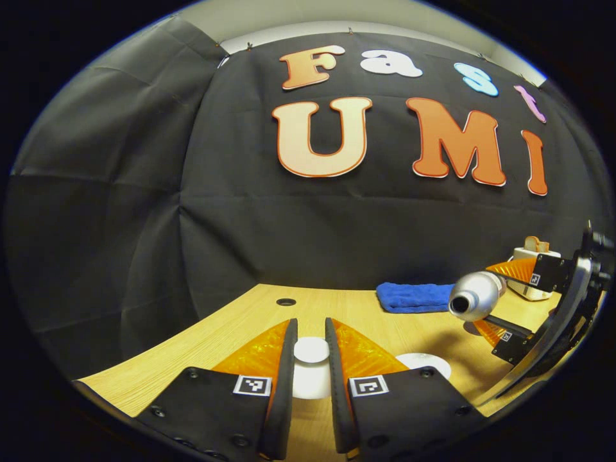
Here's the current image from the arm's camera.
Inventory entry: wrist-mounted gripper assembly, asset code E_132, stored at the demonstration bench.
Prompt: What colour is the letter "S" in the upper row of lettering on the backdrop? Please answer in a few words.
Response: Light blue and white

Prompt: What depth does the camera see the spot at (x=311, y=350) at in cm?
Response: 9.8 centimeters.

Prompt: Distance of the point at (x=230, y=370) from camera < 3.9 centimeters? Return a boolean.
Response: False

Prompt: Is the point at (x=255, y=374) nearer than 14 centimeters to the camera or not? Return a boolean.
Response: True

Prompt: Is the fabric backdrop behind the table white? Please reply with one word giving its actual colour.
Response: Black

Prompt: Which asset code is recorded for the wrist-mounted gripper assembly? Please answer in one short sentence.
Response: The recorded asset code is E_132.

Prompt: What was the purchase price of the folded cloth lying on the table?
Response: The price of the cloth cannot be determined from the photo.

